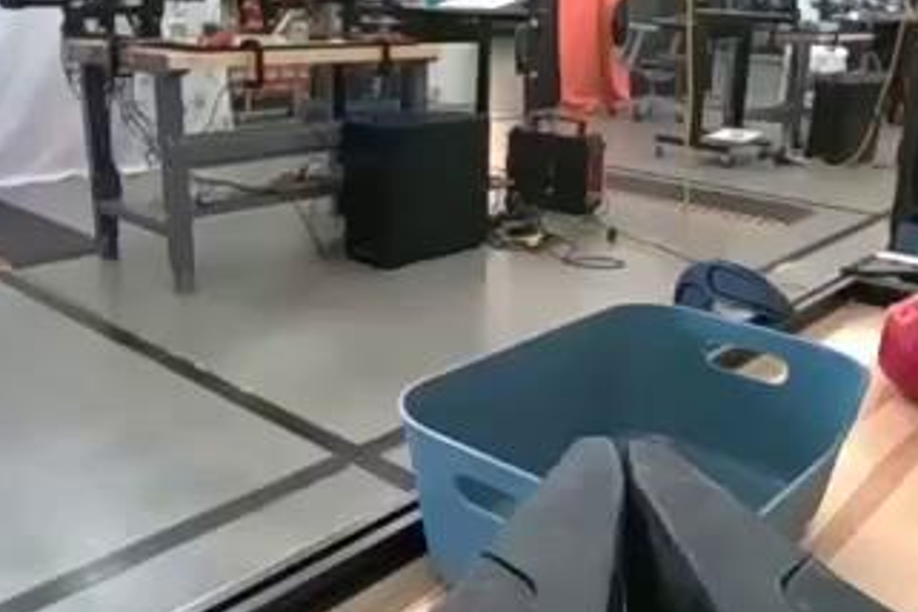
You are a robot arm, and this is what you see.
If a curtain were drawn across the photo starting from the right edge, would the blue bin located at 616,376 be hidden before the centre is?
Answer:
yes
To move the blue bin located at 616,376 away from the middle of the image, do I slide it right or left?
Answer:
right
